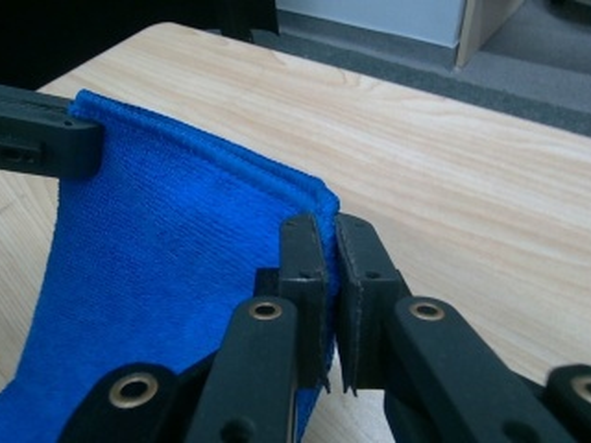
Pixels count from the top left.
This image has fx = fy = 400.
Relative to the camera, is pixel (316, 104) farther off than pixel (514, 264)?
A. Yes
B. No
A

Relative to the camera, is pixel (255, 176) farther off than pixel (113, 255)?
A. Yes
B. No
B

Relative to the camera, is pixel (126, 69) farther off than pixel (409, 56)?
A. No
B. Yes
A

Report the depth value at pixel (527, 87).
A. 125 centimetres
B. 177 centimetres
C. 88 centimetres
A

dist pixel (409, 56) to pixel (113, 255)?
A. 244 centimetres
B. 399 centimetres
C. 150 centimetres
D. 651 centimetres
C

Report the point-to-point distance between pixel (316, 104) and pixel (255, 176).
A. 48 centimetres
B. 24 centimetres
B

